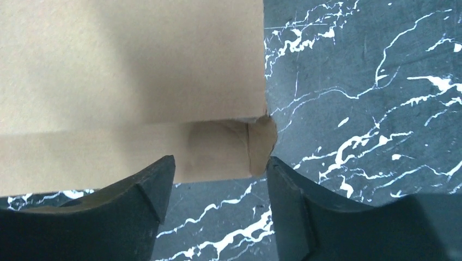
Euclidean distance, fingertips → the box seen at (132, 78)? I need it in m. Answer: 0.071m
